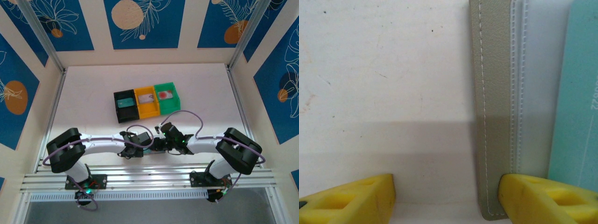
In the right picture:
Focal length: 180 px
Measured from the fingertips in the gripper frame, the card holder at 493,93 lies 2 cm right, 5 cm up and 0 cm back.
